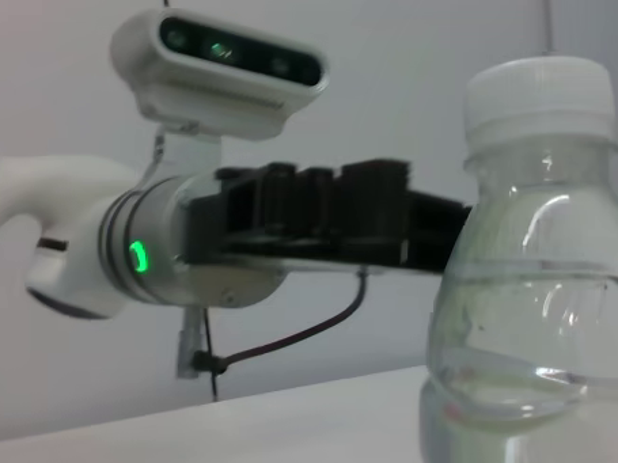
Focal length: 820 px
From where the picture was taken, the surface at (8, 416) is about 0.767 metres away.
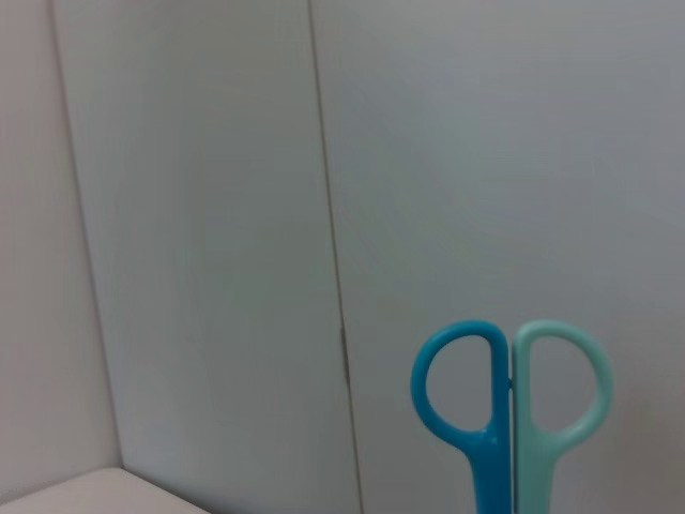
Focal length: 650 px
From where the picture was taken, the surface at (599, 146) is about 0.363 metres away.
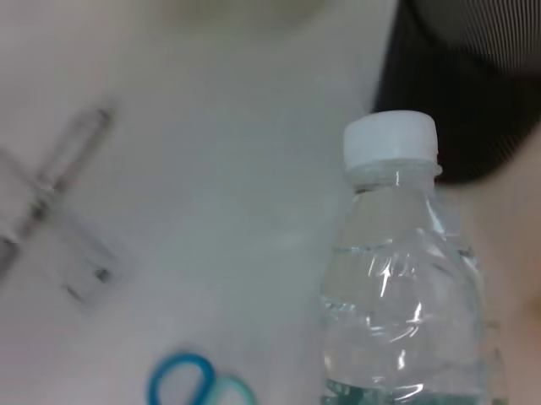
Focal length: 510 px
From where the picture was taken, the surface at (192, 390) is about 0.244 metres away.
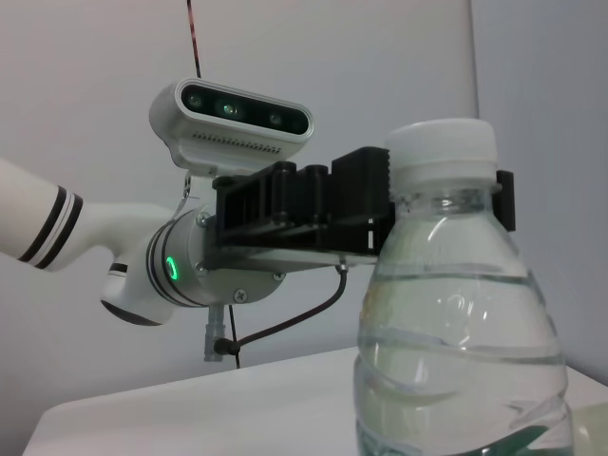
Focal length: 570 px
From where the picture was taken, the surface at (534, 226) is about 0.707 metres away.
